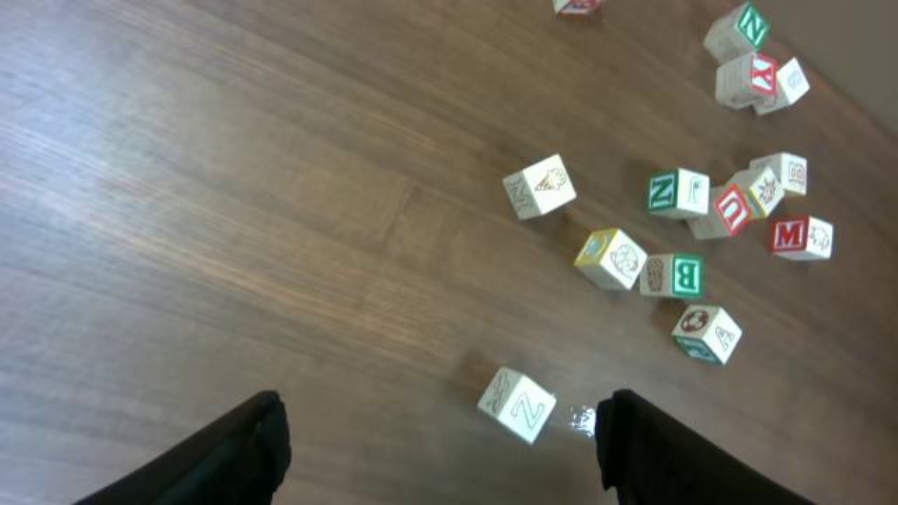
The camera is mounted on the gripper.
I'm wondering whether the white cube @ 515,401 is less wide than 18 mm.
(A) No
(B) Yes
(A)
Which has the larger distance to the camera, the pale cube @ 706,334 or the white cube @ 515,401?
(A) the white cube
(B) the pale cube
(B)
